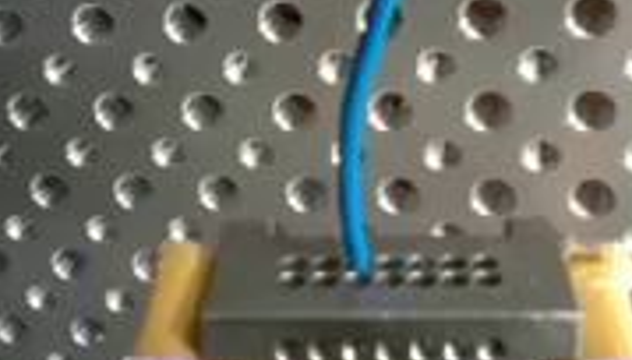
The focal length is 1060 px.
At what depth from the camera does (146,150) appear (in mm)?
229

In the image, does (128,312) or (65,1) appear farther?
(128,312)

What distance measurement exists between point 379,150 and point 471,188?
21 mm

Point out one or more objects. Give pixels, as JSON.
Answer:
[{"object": "dark grey connector block", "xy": [386, 298]}]

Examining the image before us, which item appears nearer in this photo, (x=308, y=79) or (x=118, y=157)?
(x=308, y=79)

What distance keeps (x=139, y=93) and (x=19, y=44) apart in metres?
0.026

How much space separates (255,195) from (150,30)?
42 mm

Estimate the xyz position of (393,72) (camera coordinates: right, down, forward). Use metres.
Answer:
(0.015, -0.021, 0.207)

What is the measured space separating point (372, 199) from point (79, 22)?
7.0 cm

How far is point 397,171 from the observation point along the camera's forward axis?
0.717 ft

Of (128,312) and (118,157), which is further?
(128,312)

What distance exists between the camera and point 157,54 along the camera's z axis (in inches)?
8.53

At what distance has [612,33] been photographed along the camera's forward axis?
19.2 cm

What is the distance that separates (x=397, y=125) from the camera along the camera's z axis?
214 mm

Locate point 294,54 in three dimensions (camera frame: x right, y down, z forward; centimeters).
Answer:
(-0.4, -2.5, 21.0)

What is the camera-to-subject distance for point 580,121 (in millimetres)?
205

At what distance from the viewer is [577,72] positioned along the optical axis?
19.8 cm

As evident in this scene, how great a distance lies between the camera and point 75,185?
238 millimetres
